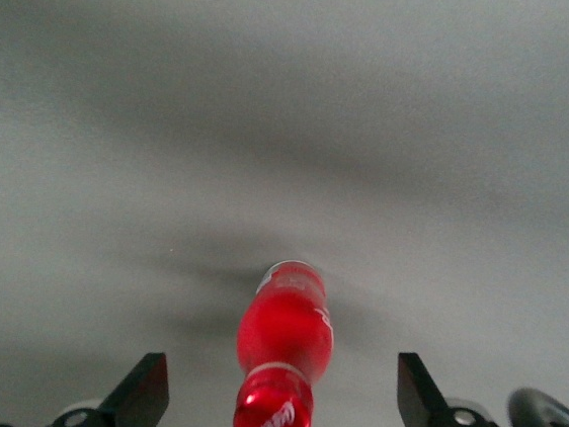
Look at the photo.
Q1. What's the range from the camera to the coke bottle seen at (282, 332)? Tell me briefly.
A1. Roughly 6.9 inches from the viewpoint.

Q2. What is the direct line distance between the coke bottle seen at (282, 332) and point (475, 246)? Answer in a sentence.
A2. They're about 7.9 inches apart.

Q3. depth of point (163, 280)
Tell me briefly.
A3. About 12.3 inches.

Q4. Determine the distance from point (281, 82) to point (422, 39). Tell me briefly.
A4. Around 4.4 inches, point to point.

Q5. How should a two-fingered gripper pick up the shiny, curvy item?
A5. Close gently around its narrower part.

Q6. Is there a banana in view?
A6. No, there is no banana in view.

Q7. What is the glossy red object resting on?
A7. The glossy red object is resting on a plain grey surface.

